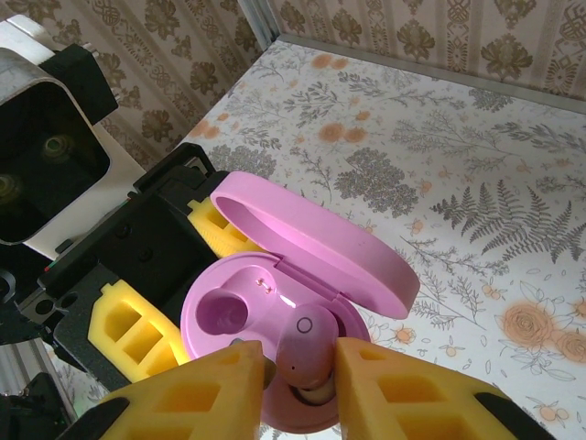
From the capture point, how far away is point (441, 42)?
54.0 cm

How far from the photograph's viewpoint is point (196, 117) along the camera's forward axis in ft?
2.57

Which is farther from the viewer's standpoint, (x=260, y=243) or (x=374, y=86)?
(x=374, y=86)

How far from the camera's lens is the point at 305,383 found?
0.287 ft

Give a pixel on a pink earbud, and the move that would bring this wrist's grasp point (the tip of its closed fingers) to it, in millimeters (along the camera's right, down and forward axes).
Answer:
(307, 344), offset (2, -4, -2)

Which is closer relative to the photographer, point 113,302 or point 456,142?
point 113,302

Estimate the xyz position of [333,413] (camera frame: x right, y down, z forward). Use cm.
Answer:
(1.0, 5.0, 9.1)

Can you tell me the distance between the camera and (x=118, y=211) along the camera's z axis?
14.1 cm

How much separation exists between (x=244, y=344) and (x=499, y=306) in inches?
14.39

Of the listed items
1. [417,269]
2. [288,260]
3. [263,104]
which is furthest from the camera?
[263,104]

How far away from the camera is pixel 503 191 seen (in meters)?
0.42

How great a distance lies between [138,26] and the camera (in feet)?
2.04

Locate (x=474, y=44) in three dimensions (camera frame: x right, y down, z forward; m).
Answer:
(0.257, -0.251, 0.507)

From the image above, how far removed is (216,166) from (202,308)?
54.5cm

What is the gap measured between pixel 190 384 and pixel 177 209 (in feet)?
0.26

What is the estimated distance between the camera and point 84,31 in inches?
22.51

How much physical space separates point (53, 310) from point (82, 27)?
607mm

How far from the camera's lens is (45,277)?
0.417 ft
